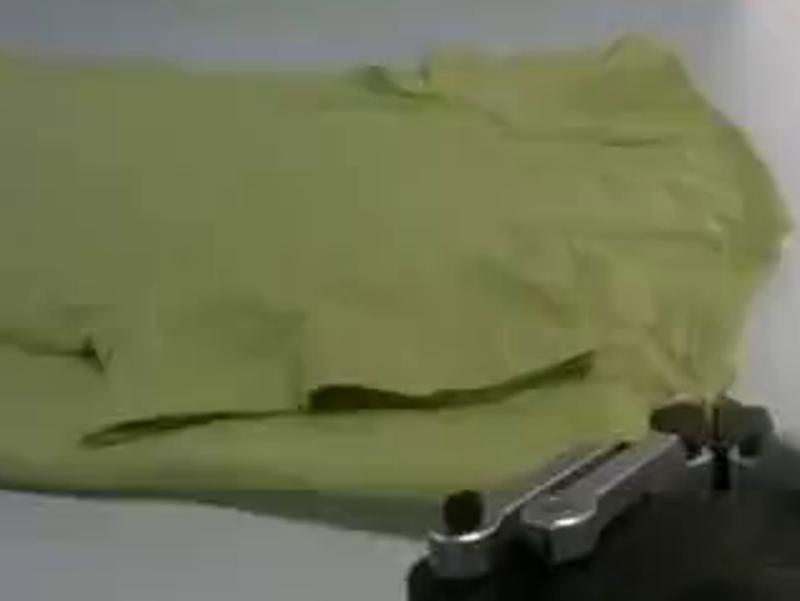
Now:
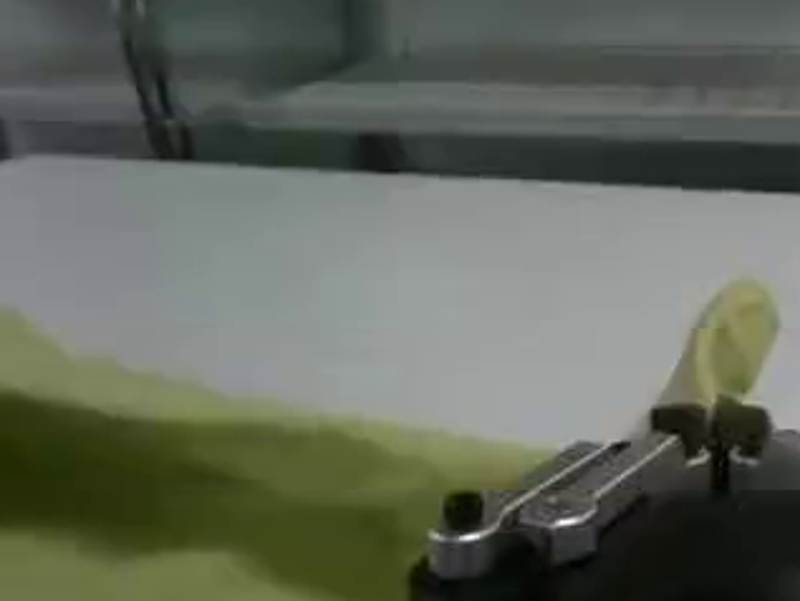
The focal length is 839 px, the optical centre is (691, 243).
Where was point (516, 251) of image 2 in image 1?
[396, 27]
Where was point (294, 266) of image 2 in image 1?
[188, 46]
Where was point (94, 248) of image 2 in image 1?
out of view
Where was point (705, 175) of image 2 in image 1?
hidden
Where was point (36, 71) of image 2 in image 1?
out of view
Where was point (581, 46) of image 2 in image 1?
out of view
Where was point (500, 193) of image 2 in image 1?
out of view
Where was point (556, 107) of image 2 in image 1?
out of view
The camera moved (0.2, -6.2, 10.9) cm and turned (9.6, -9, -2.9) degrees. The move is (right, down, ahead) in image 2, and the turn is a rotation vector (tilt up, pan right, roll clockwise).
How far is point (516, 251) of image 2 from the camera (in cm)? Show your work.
Same point in image 1: (396, 27)
Lens distortion: small
With the camera's turn undone = (396, 27) rotated by (-9.6, 9, 2.9) degrees = (551, 167)
Parallax in y = 167 - 251 = -84 px
Pixels from centre = 167 - 243 = -76 px
Depth = (focal length * move down - pixels from centre * move ahead) / parallax = (839 * (-6.2) - (-76) * 10.9) / (-84) = (-5201.8 - (-828.4)) / (-84) = -4373.4 / (-84) = 52.1 cm
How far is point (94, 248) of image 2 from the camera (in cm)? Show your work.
Same point in image 1: out of view, so can't triangulate
Depth: about 54.5 cm
